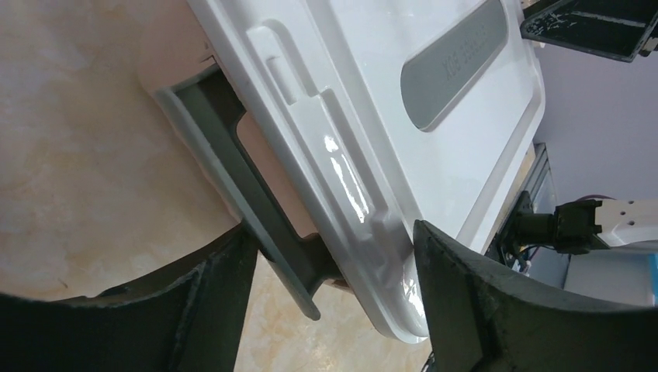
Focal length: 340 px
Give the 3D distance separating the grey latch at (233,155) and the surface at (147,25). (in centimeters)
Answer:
~16.6 cm
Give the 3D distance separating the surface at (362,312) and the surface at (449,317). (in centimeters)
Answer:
~26.7 cm
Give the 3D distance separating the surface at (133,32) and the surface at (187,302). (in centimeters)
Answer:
~20.6 cm
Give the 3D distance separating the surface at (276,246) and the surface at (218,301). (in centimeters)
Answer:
~3.0 cm
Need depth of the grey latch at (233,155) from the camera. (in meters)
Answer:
~0.113 m
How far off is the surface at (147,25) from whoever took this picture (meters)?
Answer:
~0.217 m
